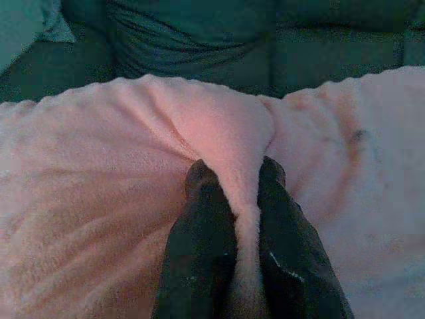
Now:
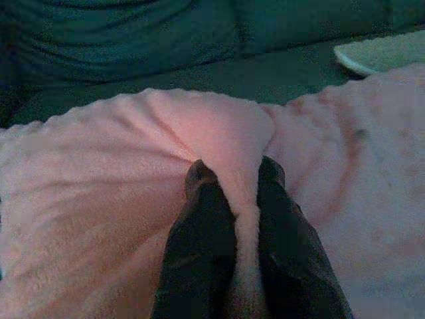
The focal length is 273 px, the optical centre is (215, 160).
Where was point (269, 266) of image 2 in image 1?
on the gripper
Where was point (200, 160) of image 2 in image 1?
moved
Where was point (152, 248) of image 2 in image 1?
moved
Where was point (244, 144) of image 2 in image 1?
moved
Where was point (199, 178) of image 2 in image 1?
on the gripper
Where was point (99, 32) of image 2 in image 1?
[165, 65]
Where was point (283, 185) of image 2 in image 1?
on the gripper
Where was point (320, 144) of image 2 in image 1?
moved
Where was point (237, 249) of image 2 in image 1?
on the gripper
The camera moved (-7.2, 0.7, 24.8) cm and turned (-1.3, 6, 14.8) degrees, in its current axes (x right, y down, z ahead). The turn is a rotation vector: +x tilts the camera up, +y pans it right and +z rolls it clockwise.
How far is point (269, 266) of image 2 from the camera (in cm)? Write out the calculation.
Match in image 1: it moves with the camera, so can't triangulate
Depth ≈ 5.6 cm
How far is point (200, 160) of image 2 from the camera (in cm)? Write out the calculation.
Match in image 1: it moved, so can't triangulate
Depth ≈ 8.8 cm
